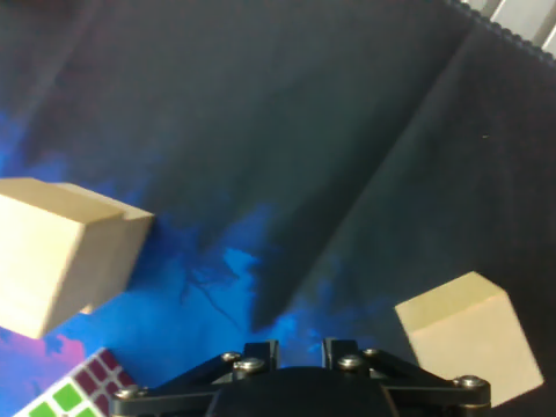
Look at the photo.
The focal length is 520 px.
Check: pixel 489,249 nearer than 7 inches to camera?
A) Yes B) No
B
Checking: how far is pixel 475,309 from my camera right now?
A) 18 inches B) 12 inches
B
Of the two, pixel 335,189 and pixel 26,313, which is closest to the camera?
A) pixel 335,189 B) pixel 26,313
B
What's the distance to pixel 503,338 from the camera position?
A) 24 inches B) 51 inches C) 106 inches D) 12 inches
D
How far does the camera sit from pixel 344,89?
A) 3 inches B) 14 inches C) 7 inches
B
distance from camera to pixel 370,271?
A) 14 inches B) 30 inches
A
